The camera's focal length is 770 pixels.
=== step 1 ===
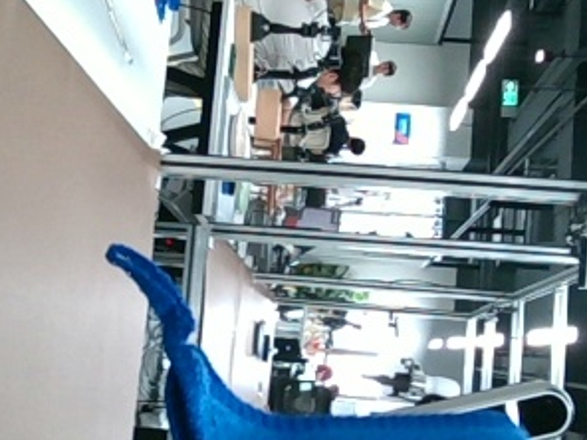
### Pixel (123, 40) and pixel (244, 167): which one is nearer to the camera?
Pixel (123, 40).

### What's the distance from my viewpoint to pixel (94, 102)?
46.5 inches.

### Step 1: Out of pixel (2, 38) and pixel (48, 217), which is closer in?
Pixel (2, 38).

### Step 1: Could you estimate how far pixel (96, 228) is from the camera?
47.8 inches.

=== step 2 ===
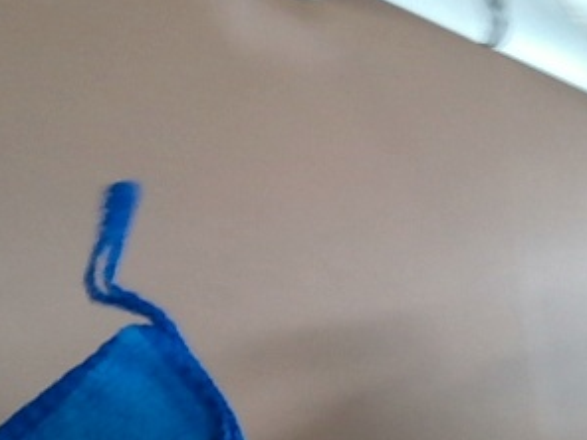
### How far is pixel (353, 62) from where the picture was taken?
31.7 inches.

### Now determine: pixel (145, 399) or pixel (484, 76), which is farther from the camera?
Pixel (484, 76).

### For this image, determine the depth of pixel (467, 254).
36.0 inches.

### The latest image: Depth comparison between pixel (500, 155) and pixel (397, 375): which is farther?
Pixel (500, 155).

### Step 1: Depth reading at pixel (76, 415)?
45.8 inches.

